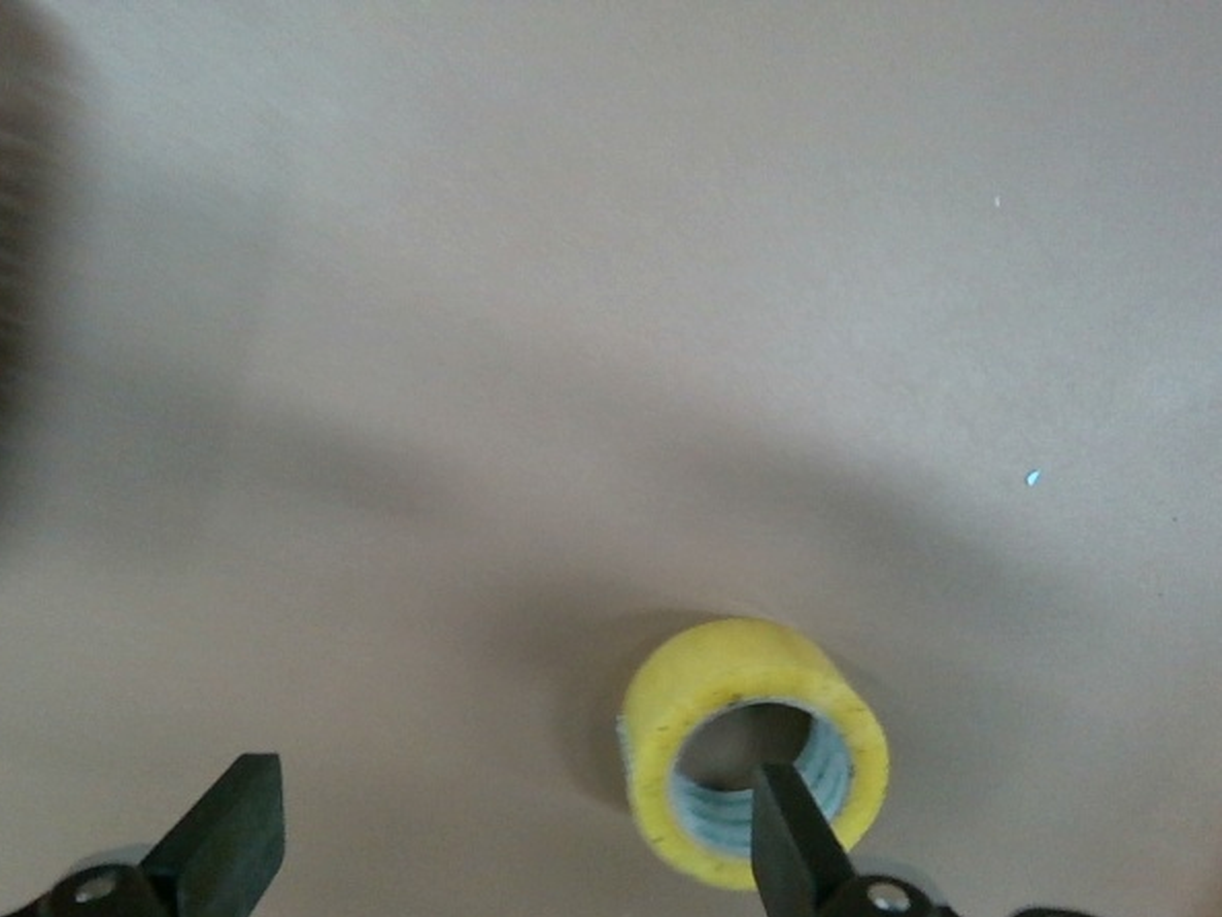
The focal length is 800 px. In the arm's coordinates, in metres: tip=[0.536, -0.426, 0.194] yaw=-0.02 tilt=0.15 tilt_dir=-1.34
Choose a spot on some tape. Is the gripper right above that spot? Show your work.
Tape: at (730, 664)
Where the gripper would land: (529, 543)
Error right in the image: about 0.082 m
Error up in the image: about -0.042 m
Image right, in the arm's axes = (cos(yaw), sin(yaw)) = (cos(-0.02), sin(-0.02)) = (1.000, -0.020)
Image up, in the arm's axes = (-sin(yaw), cos(yaw)) = (0.020, 1.000)
Move = error right * image right + error up * image up = 0.082 * (1.000, -0.020) + (-0.042) * (0.020, 1.000) = (0.081, -0.044) m
Goal = tip + move = (0.536, -0.426) + (0.081, -0.044) = (0.617, -0.470) m
Length of the move = sqrt(0.081^2 + (-0.044)^2) = 0.092 m
Lined up (within 0.02 m)? 0.092 >= 0.02, so no
